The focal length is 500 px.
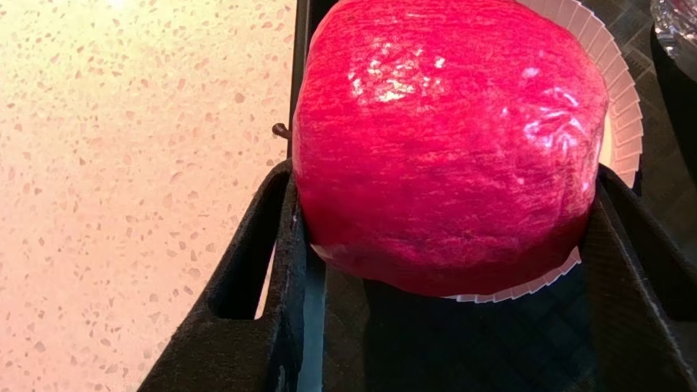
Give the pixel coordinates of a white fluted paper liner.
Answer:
(621, 101)

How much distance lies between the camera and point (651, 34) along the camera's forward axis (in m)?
0.173

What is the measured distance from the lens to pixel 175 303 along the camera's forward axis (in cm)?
21.4

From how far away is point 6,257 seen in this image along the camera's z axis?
0.250 meters

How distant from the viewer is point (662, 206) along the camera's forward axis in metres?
0.163

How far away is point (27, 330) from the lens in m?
0.237

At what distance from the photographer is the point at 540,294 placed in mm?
171

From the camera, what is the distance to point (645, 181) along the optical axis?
0.166m

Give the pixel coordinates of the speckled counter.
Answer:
(100, 140)

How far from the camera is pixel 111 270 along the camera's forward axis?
0.750 feet
